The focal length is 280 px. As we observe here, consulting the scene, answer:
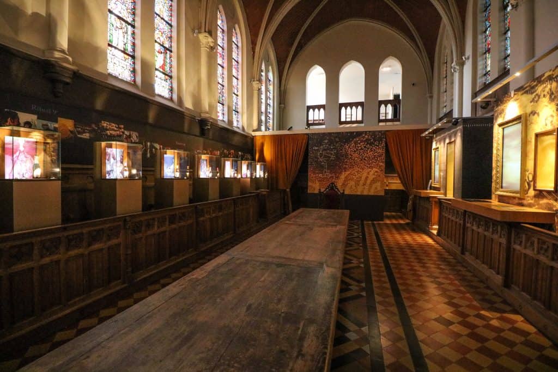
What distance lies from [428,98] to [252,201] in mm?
9603

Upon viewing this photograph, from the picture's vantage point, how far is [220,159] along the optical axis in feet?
24.2

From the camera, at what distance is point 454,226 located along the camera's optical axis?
18.6 ft

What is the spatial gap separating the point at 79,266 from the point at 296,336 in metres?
2.88

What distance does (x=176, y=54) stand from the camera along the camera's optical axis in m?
6.54

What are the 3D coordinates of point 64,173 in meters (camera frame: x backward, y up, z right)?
(-3.96, 0.18, -3.02)

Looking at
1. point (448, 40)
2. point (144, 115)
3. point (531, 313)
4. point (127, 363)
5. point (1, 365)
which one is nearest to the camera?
point (127, 363)

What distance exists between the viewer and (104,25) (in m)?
4.66

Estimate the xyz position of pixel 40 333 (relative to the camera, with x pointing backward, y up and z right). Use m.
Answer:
(-2.62, -1.37, -2.22)

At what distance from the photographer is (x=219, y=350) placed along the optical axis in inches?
45.7

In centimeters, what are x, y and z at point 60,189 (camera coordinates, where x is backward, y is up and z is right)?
(-306, -4, -238)

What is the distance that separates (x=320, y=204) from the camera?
8234 millimetres

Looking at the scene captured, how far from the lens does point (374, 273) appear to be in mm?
4504

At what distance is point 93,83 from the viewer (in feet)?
14.4

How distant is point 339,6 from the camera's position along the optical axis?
1291 cm

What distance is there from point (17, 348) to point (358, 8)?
1539 cm

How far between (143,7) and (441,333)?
7.09 meters

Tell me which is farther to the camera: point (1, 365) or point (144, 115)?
point (144, 115)

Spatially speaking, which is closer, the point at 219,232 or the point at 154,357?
the point at 154,357

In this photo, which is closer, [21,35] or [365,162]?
[21,35]

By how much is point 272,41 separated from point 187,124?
818 centimetres

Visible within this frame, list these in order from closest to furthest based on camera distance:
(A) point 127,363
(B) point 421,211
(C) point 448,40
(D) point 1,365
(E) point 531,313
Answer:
(A) point 127,363 → (D) point 1,365 → (E) point 531,313 → (B) point 421,211 → (C) point 448,40

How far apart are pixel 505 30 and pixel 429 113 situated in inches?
233
